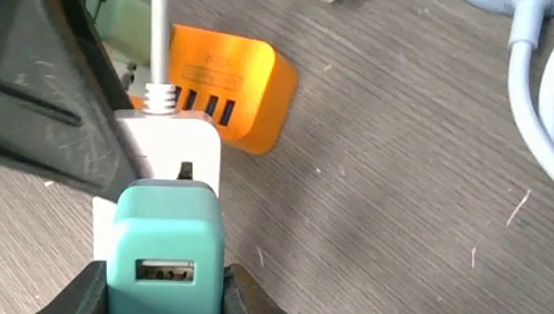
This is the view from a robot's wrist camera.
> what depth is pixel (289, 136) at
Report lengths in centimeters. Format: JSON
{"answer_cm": 29.2}
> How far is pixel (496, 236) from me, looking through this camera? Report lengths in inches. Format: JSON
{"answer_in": 9.9}
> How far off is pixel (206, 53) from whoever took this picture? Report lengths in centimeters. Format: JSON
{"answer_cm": 28.1}
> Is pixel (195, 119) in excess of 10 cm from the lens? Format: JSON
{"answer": true}
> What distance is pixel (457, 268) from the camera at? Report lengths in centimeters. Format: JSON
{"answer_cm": 25.4}
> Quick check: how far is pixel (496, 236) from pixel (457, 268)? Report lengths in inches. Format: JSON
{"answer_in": 0.8}
